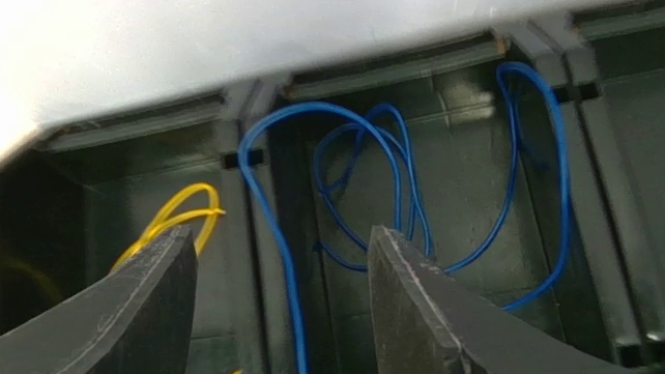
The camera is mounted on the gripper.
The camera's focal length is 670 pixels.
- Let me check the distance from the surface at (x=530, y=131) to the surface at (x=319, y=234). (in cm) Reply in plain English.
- Estimated: 10.8 centimeters.
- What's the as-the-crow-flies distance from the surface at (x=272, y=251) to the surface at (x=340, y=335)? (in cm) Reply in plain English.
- Estimated: 8.5 centimeters.
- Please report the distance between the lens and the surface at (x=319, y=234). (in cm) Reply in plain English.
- Approximately 32.4 centimeters.
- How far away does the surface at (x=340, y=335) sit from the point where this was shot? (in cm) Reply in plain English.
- I'd estimate 31.2 centimeters.
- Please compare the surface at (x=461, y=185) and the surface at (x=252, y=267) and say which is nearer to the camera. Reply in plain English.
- That would be the surface at (x=252, y=267).
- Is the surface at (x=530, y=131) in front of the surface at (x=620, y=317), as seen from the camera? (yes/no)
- no
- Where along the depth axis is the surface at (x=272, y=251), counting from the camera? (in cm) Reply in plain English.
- It's about 24.4 centimeters away.
